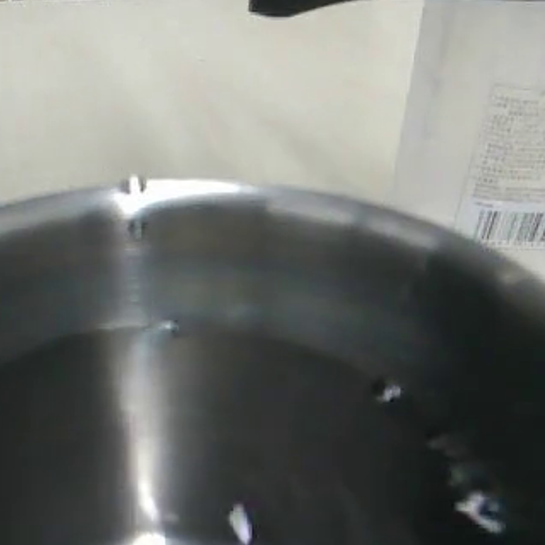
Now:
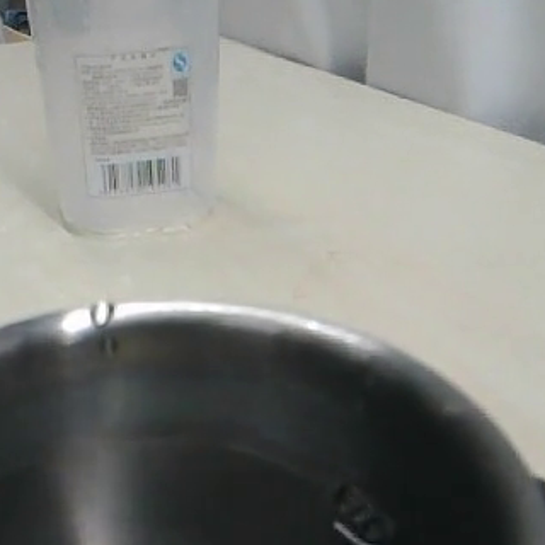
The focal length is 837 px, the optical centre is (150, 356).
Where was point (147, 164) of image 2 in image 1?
[536, 217]
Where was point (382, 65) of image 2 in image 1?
out of view
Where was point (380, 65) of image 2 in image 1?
out of view
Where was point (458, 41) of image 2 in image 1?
out of view
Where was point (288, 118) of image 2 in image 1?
out of view
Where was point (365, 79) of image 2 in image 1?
out of view
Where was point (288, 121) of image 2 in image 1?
out of view
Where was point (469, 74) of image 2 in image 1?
out of view
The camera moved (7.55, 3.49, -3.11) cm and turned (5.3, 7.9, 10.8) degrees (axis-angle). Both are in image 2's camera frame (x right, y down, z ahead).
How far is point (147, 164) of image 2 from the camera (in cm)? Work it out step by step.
Match in image 1: (536, 217)
Lens distortion: small
Corrected for the turn = (536, 217) rotated by (-5.3, -7.9, -10.8) degrees = (377, 245)
Parallax in x = 377 - 147 = 230 px
Pixels from centre = 377 - 150 = 227 px
Depth = (focal length * move right - pixels from centre * move ahead) / parallax = (837 * 7.55 - 227 * (-3.11)) / 230 = (6319.35 - (-705.97)) / 230 = 7025.32 / 230 = 30.5 cm
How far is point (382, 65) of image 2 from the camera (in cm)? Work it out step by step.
Match in image 1: out of view, so can't triangulate
Depth by eye ≈ 48.3 cm
